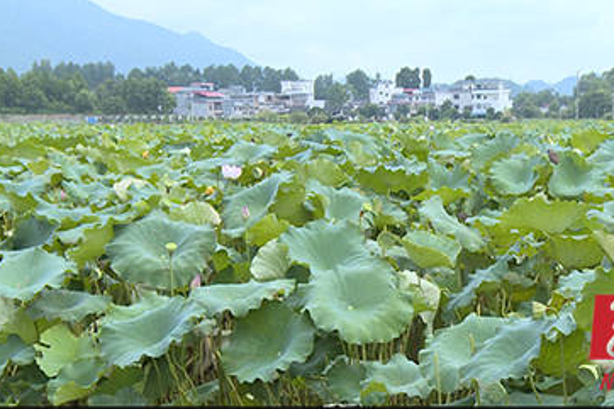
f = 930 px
Can you tell how far the lotus leaf near [161, 252] is from the camera (metres)?

4.67 metres

